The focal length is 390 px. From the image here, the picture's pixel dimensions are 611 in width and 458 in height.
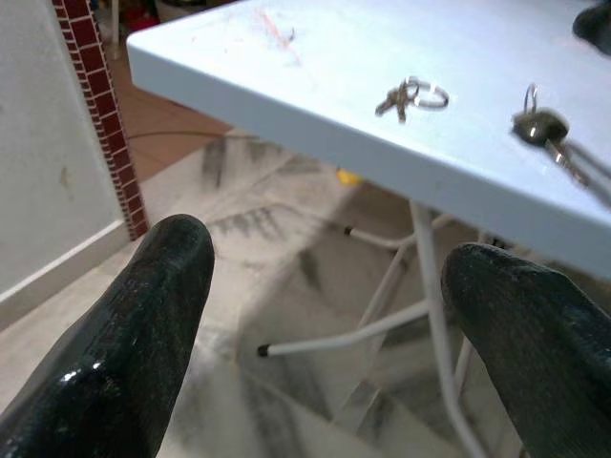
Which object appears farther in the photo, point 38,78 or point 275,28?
point 38,78

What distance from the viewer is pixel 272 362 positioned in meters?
0.913

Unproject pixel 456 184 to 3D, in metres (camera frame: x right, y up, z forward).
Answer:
(0.104, 0.030, 0.275)

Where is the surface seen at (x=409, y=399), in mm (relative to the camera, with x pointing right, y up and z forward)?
(225, -391, 880)

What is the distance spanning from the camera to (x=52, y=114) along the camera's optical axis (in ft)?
2.684

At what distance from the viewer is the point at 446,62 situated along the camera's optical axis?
416mm

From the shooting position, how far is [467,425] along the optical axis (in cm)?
76.0

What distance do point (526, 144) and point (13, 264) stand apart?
1.026m

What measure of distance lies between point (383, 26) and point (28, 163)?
77.3 cm

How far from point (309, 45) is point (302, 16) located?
9.7cm

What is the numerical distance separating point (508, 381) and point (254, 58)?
35.8 cm

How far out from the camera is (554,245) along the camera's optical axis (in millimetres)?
262

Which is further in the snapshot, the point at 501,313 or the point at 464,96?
the point at 464,96

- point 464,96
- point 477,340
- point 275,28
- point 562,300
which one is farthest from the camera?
point 275,28

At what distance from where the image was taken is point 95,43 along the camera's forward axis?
80.6cm

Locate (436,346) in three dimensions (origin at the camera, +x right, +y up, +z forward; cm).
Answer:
(22.3, -21.0, 68.2)

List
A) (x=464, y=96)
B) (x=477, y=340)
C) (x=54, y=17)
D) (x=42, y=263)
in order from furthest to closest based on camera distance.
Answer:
(x=42, y=263) > (x=54, y=17) > (x=464, y=96) > (x=477, y=340)

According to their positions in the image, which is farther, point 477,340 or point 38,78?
point 38,78

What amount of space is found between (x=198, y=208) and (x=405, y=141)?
1.057m

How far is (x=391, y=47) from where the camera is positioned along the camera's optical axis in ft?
1.415

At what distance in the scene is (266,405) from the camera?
851 mm

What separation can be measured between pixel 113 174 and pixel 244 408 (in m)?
0.647

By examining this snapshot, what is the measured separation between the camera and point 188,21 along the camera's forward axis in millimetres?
423
